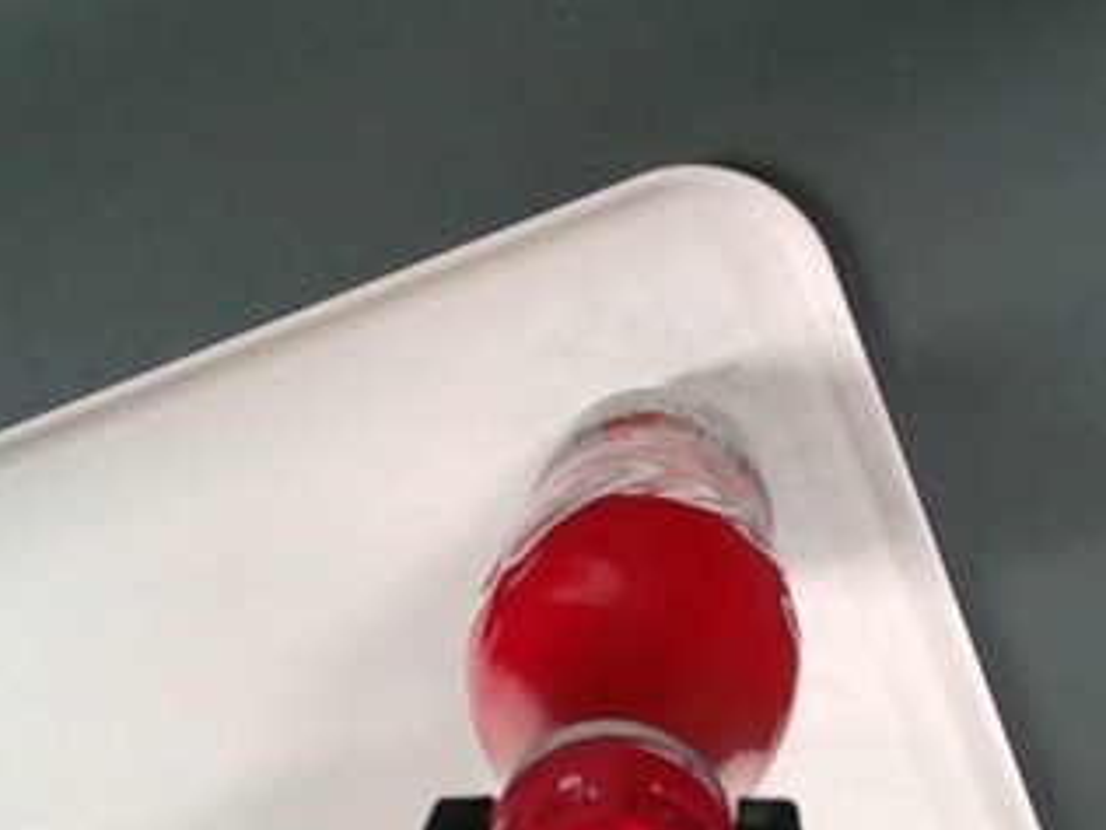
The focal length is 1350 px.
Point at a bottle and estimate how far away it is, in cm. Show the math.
Pixel: (638, 621)
Edges: (477, 721), (785, 721)
Span in the image = 785 - 477 = 308 px
Actual span ≈ 4.2 cm
Depth = focal length * actual span / span in the image = 1350 * 4.2 / 308 = 18.4 cm
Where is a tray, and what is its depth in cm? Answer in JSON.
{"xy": [78, 702], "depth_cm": 34.4}
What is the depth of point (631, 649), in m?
0.171
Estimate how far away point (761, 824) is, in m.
0.141
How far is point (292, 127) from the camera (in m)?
0.321
